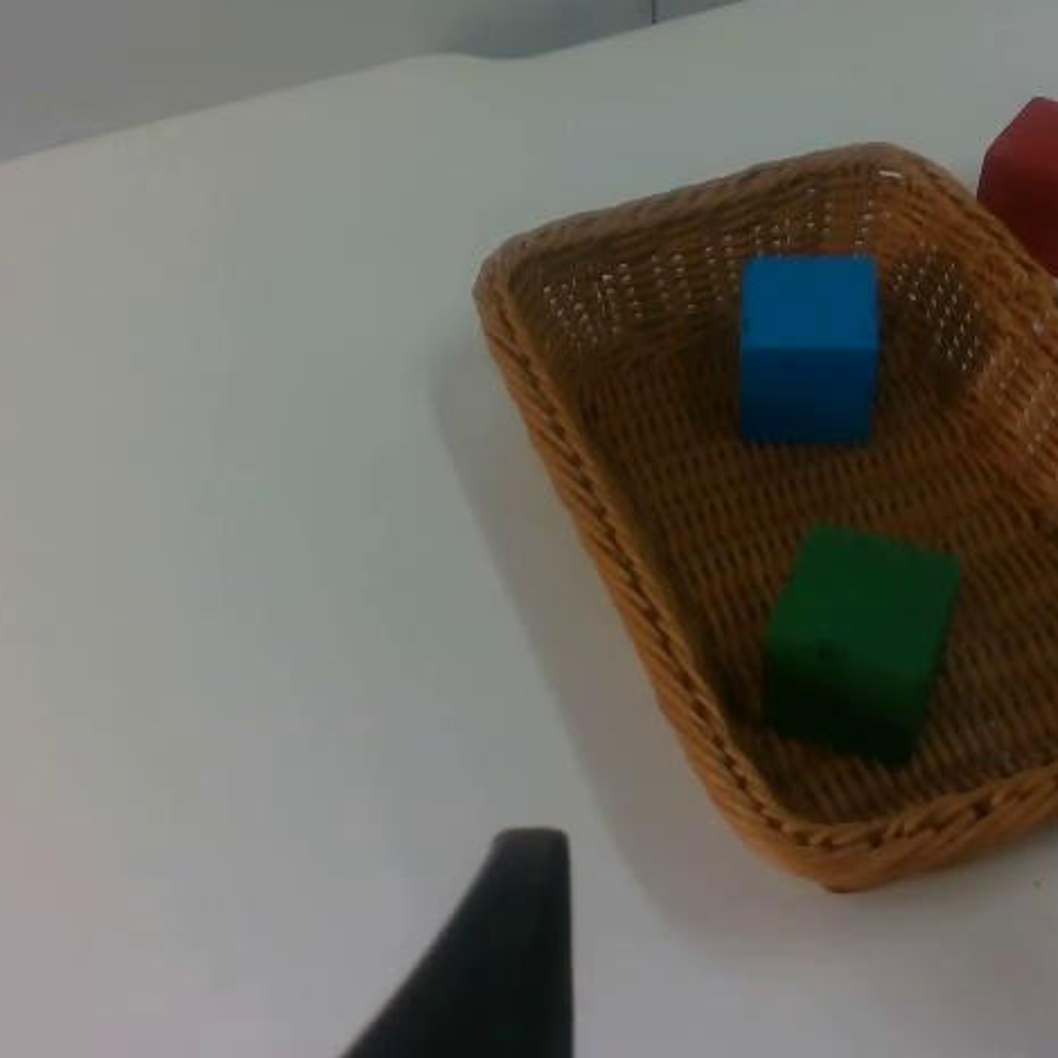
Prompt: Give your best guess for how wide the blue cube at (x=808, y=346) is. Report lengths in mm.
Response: 49 mm

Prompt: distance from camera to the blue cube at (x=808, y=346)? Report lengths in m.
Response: 0.490 m

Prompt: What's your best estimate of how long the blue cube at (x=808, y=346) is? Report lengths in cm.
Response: 7.0 cm

